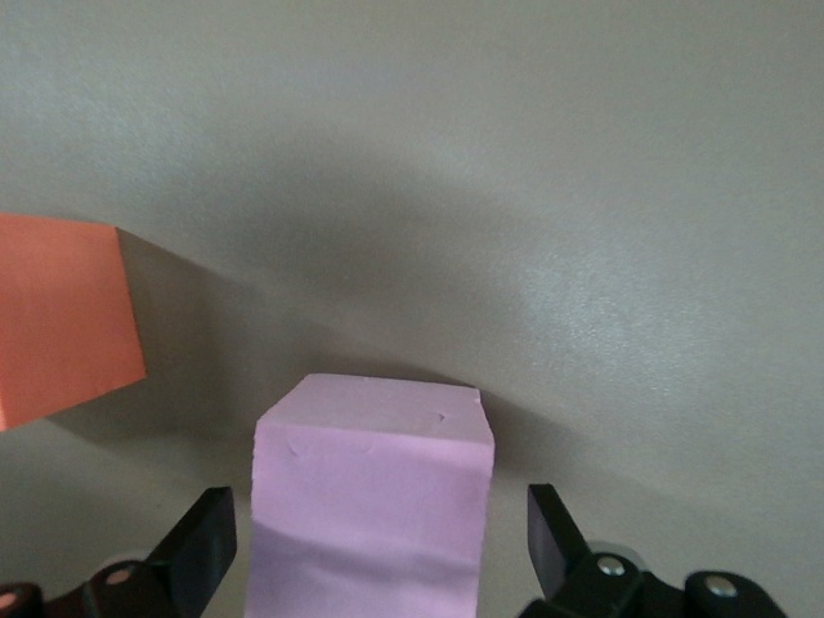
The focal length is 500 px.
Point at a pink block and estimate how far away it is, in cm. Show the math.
Location: (374, 469)
Edge pixels: (253, 494), (485, 505)
Apparent size = √((485 - 253)² + (505 - 494)²) = 232 px
Real size ≈ 6.1 cm
Distance = focal length × real size / apparent size = 500 × 6.1 / 232 = 13.1 cm
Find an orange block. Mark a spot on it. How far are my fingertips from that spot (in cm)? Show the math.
Where the fingertips would meet: pixel (382, 492), depth ≈ 16.4 cm
Orange block: pixel (70, 344), depth ≈ 16.0 cm
Forward = object depth - fingertip depth = 16.0 - 16.4 = -0.4 cm
Right of the fingertips ≈ -10.1 cm
Down from the fingertips ≈ -4.9 cm
Distance = √(forward² + right² + down²) = √((-0.4)² + (-10.1)² + (-4.9)²) = 11.2 cm
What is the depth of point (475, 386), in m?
0.19
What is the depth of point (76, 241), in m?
0.17
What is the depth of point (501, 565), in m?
0.19
